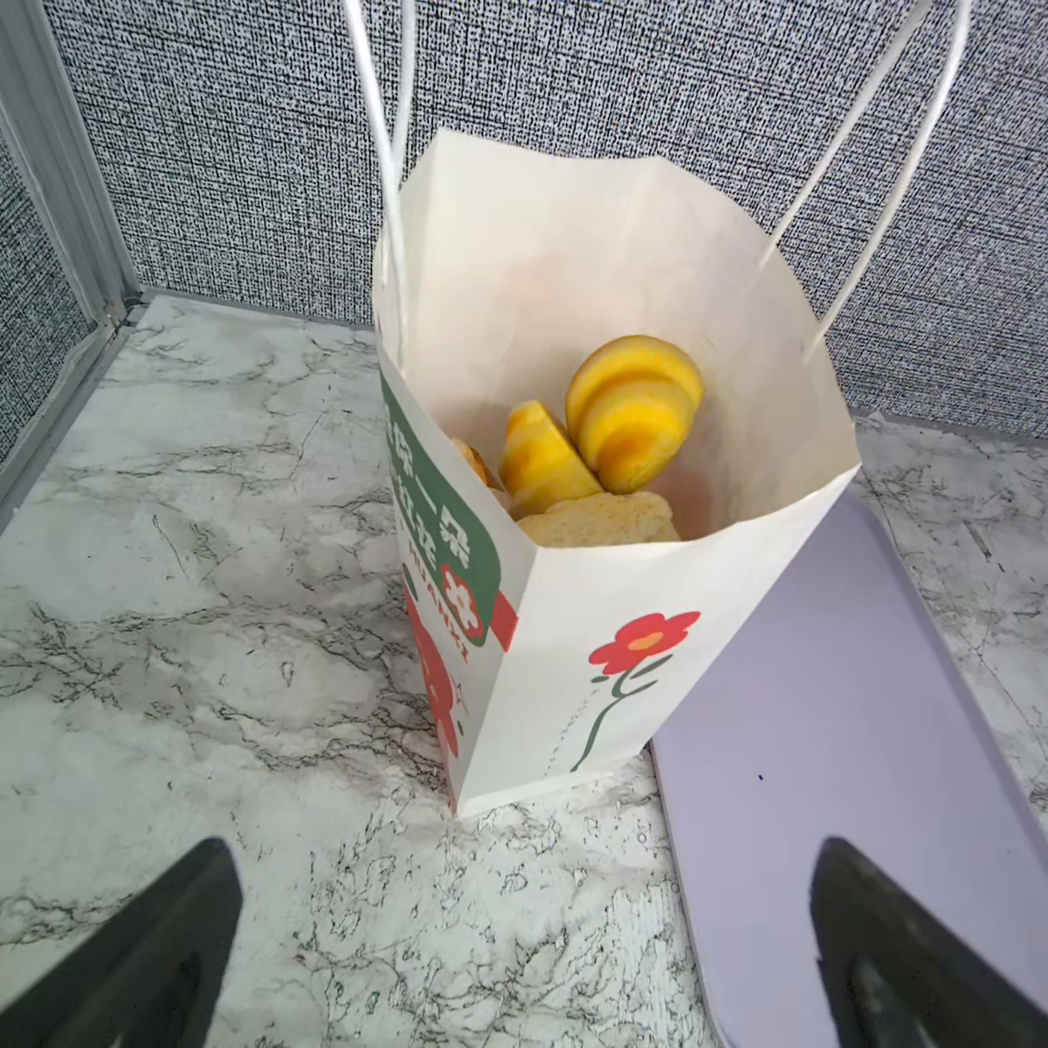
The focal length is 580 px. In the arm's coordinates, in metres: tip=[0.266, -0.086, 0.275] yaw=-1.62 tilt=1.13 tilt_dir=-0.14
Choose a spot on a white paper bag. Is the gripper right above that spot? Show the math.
White paper bag: at (536, 256)
Spot straight below the gripper: (414, 963)
Error right in the picture ≈ 0.022 m
Error up in the picture ≈ 0.264 m
Picture right, in the arm's axes = (cos(yaw), sin(yaw)) = (cos(-1.62), sin(-1.62)) = (-0.049, -0.999)
Picture up, in the arm's axes = (-sin(yaw), cos(yaw)) = (0.999, -0.049)
Move = error right * picture right + error up * picture up = 0.022 * (-0.049, -0.999) + 0.264 * (0.999, -0.049) = (0.263, -0.035) m
New position = tip + move = (0.266, -0.086) + (0.263, -0.035) = (0.529, -0.121) m
Distance to move = sqrt(0.263^2 + (-0.035)^2) = 0.265 m
Lined up (within 0.02 m)? 0.265 >= 0.02, so no
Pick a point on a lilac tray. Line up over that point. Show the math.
Lilac tray: at (828, 733)
Spot straight below the gripper: (414, 963)
Error right in the picture ≈ 0.275 m
Error up in the picture ≈ 0.128 m
Picture right, in the arm's axes = (cos(yaw), sin(yaw)) = (cos(-1.62), sin(-1.62)) = (-0.049, -0.999)
Picture up, in the arm's axes = (-sin(yaw), cos(yaw)) = (0.999, -0.049)
Move = error right * picture right + error up * picture up = 0.275 * (-0.049, -0.999) + 0.128 * (0.999, -0.049) = (0.114, -0.281) m
New position = tip + move = (0.266, -0.086) + (0.114, -0.281) = (0.380, -0.367) m
Distance to move = sqrt(0.114^2 + (-0.281)^2) = 0.303 m
Lined up before moving (within 0.02 m)? 0.303 >= 0.02, so no
